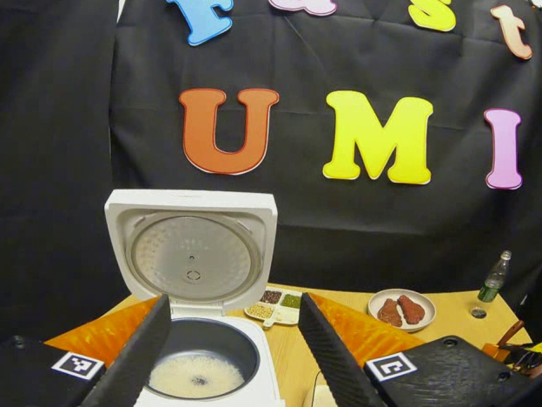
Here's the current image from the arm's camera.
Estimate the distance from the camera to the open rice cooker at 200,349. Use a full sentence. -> The open rice cooker at 200,349 lies at roughly 42.2cm from the camera.
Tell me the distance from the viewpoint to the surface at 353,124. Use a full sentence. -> The camera is separated from the surface at 353,124 by 72.8cm.
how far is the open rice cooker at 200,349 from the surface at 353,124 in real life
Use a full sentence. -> The Euclidean distance from the surface at 353,124 to the open rice cooker at 200,349 measures 71.9cm.
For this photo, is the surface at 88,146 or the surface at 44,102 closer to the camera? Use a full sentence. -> For the surface at 88,146 versus the surface at 44,102, closer to the camera is the surface at 44,102.
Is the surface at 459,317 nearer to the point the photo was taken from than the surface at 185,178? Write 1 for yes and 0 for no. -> 1
